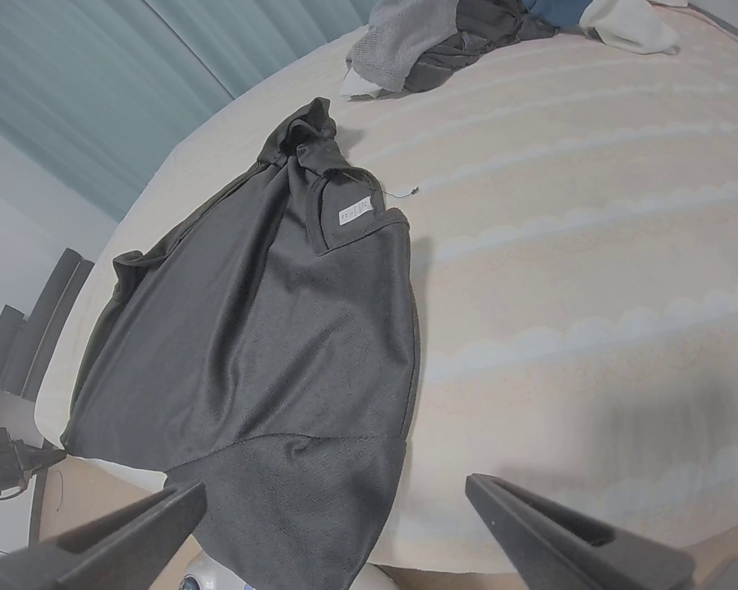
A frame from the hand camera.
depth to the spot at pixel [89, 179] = 156 centimetres
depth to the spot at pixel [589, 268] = 14 centimetres
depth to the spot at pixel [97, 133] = 130 centimetres
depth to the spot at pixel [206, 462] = 15 centimetres
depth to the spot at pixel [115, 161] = 151 centimetres
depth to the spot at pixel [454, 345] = 15 centimetres
